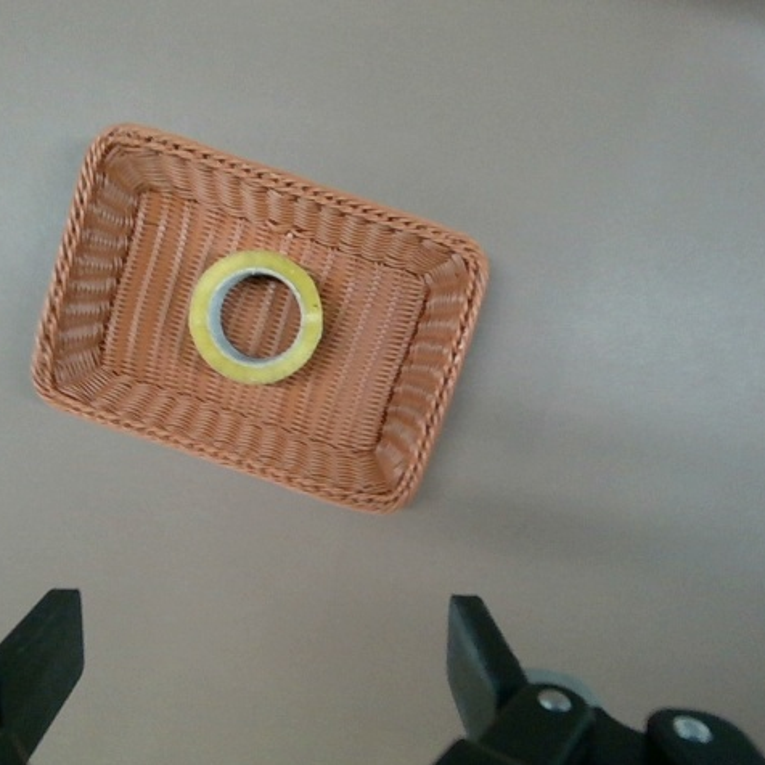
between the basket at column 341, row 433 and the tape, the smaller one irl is the tape.
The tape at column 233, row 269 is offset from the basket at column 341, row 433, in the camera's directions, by 93 mm to the left, 141 mm up and 67 mm back.
